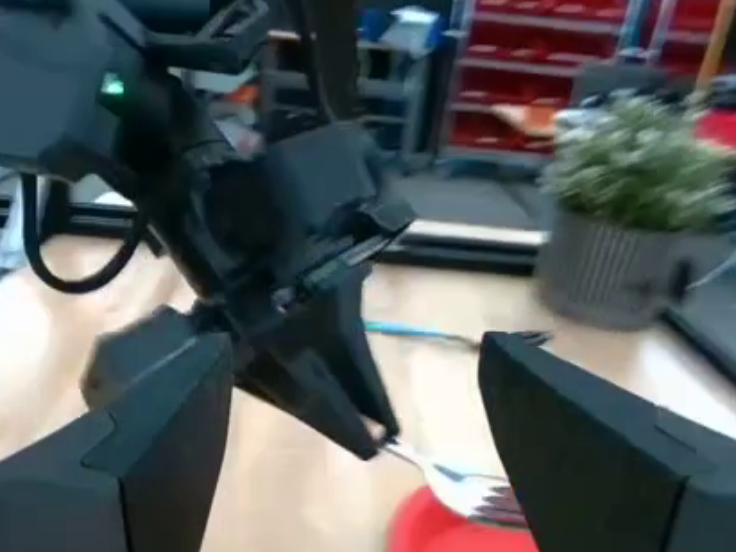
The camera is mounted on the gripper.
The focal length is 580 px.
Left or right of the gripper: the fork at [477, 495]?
right
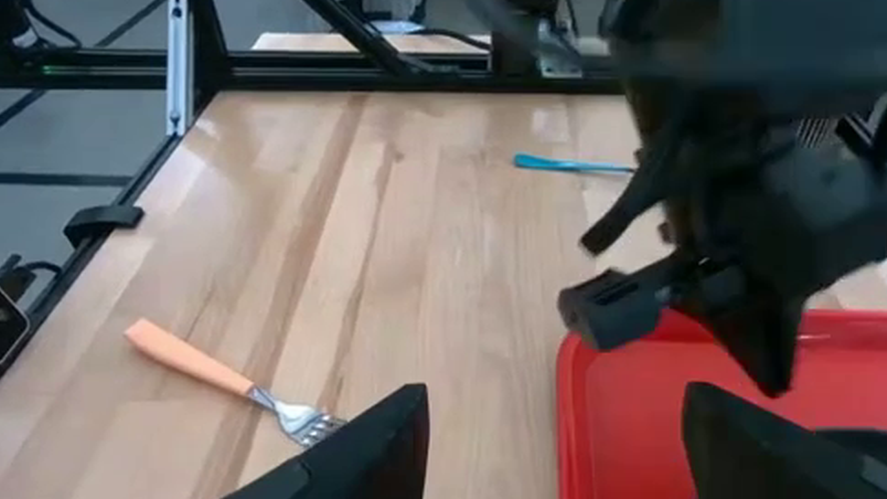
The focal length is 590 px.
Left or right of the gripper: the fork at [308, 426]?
left
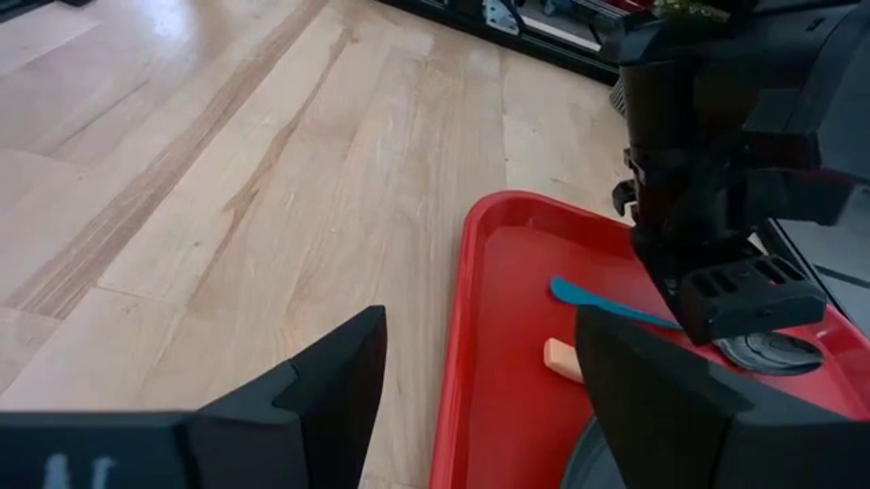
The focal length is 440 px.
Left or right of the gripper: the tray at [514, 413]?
right
